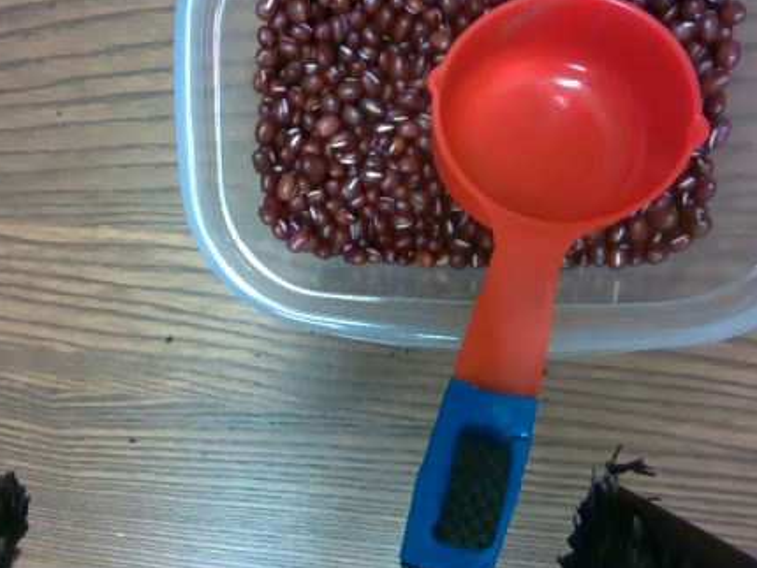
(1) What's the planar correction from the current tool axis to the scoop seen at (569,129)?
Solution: right: 7.3 centimeters, up: 4.9 centimeters
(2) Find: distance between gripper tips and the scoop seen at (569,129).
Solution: 12.8 centimeters
